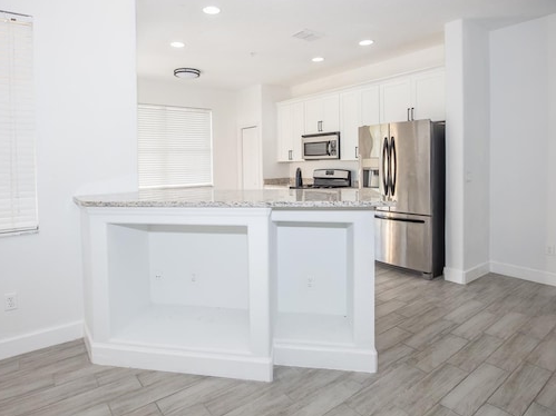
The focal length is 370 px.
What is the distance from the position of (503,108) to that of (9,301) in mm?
4905

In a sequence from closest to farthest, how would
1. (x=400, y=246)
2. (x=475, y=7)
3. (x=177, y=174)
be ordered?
(x=475, y=7) → (x=400, y=246) → (x=177, y=174)

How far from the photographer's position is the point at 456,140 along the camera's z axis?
393cm

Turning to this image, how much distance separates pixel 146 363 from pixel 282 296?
0.99 metres

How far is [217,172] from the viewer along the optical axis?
6.65 meters

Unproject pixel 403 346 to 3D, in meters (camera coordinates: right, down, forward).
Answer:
(0.85, 0.94, 2.63)

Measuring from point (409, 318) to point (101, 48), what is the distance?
10.5 feet

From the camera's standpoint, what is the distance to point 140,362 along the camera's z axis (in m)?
2.28

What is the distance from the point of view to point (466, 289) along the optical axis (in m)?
3.83

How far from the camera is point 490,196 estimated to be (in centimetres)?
437

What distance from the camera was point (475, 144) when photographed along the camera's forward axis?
4.07 metres

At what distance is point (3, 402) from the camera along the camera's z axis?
195 cm

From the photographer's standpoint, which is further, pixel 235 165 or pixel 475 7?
pixel 235 165

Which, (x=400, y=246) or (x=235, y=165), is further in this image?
(x=235, y=165)

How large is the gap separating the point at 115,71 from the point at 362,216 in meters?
2.12

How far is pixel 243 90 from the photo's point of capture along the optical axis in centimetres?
666

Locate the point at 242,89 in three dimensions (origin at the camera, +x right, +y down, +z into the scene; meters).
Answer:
(-0.66, -2.16, 6.66)

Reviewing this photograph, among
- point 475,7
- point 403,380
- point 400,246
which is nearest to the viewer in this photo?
point 403,380

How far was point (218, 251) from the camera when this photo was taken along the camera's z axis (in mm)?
2697

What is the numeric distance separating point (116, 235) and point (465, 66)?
12.0ft

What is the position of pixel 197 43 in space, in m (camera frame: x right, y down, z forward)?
(-0.93, -1.90, 4.19)

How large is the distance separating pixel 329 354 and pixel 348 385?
0.68 feet

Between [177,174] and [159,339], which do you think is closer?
[159,339]
